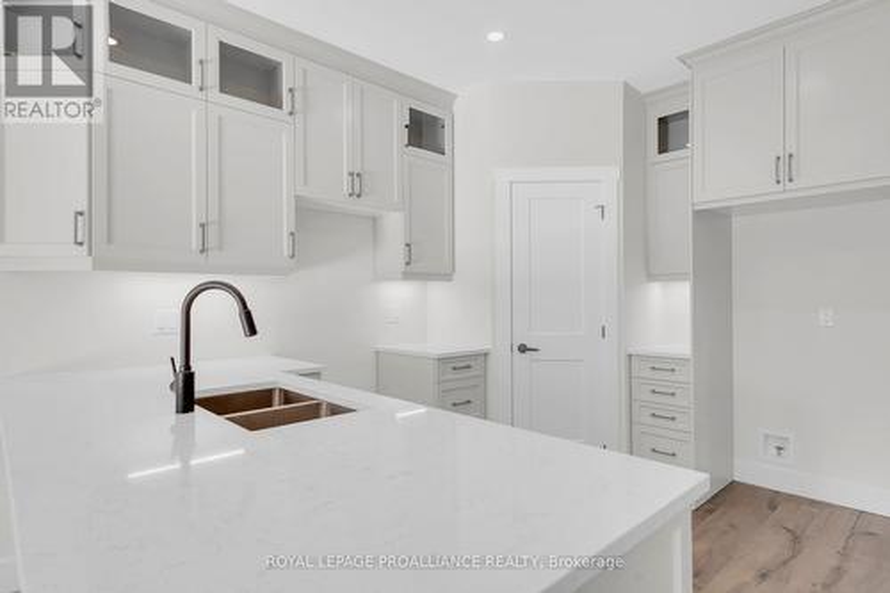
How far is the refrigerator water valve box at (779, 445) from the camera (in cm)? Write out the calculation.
Edges: (762, 446), (792, 446)
Actual size: about 20.1 cm
Size in pixels = 792 - 762 = 30 px
Focal length: about 510 px
Depth = focal length * actual size / size in pixels = 510 * 20.1 / 30 = 341.7 cm
